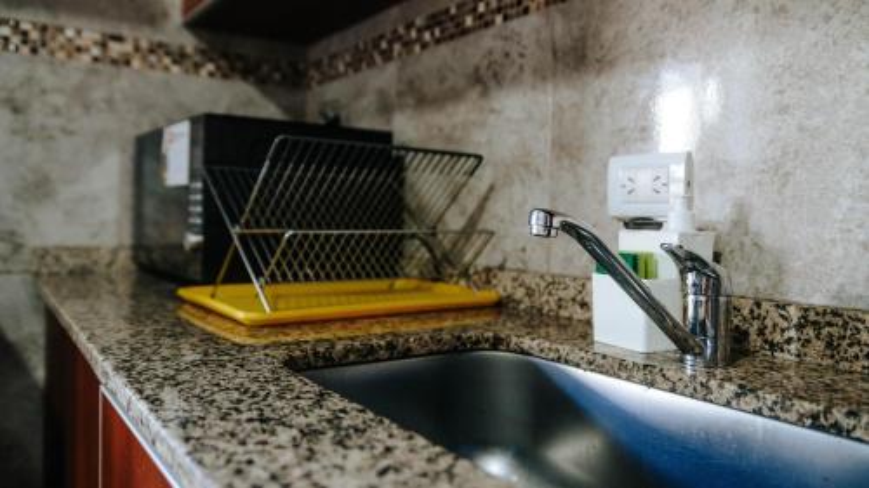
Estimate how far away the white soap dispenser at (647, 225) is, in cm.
90.4
